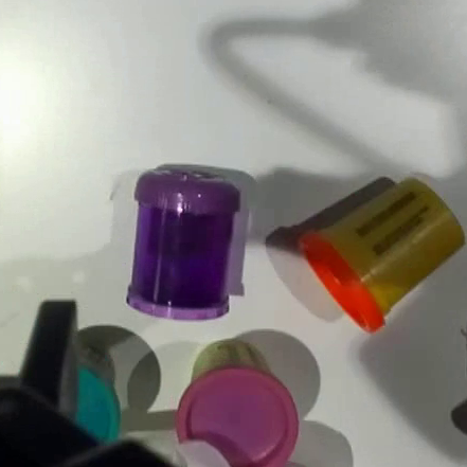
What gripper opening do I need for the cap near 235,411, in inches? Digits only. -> 2.0
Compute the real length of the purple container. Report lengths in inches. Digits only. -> 2.5
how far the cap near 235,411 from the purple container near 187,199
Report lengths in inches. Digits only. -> 3.6
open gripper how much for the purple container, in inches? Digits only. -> 1.7
